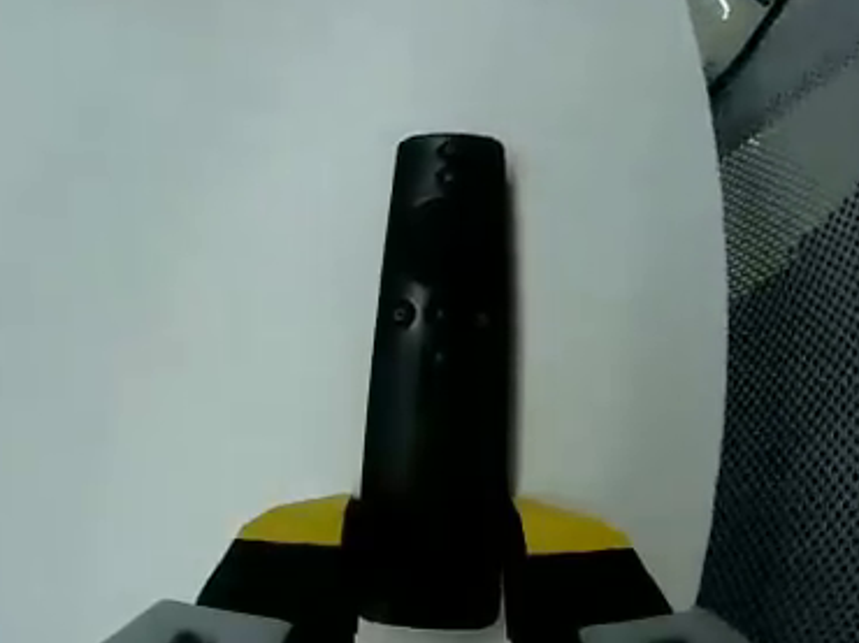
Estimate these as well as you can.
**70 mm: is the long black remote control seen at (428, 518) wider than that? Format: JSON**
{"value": false}

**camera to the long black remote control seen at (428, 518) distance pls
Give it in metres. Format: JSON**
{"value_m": 0.10}

